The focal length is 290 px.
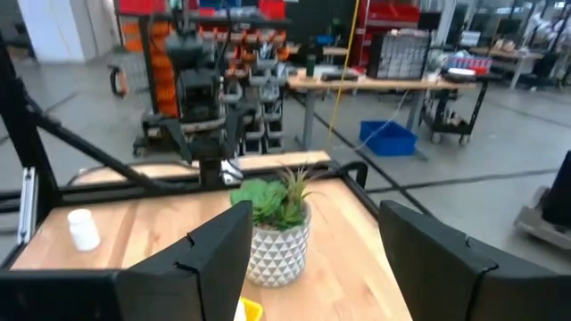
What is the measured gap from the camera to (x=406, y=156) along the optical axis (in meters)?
3.018

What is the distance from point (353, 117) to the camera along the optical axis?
158.31 inches

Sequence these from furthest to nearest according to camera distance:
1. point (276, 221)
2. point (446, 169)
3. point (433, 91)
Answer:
1. point (433, 91)
2. point (446, 169)
3. point (276, 221)

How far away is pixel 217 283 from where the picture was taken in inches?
2.72

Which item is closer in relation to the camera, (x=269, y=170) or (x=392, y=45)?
(x=269, y=170)

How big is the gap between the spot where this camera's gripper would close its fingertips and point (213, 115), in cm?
41.4

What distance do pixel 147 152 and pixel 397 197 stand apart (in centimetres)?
225.7

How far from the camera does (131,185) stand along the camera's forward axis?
0.719 meters

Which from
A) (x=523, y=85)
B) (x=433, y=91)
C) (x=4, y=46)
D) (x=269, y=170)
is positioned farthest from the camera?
(x=523, y=85)

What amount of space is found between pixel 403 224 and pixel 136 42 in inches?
112.02

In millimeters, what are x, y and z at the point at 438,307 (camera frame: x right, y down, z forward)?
(37, 36, 70)

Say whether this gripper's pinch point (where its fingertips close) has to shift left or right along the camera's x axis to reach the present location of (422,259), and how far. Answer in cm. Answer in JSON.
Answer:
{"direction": "right", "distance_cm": 2.6}

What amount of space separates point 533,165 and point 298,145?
95.87 inches

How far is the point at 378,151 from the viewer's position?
299.2cm

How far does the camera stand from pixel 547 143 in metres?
3.507

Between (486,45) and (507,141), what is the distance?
2890 mm

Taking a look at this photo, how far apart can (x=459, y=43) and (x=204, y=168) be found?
6.002 metres

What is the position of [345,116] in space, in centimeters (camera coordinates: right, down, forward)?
(82.5, -64.0, 404.8)

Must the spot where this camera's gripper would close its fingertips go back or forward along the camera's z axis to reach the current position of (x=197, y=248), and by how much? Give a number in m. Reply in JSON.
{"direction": "back", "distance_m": 0.042}

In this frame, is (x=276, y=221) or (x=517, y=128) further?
(x=517, y=128)

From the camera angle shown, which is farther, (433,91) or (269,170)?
(433,91)

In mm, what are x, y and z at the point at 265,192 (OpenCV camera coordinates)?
(-36, 50, 479)

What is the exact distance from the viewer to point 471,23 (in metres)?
5.218

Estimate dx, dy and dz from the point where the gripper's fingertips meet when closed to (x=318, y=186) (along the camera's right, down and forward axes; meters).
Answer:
(0.077, 0.050, 0.684)

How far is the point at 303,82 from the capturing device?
7.793 feet

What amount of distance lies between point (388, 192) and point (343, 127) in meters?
1.437

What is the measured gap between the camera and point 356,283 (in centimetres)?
51.0
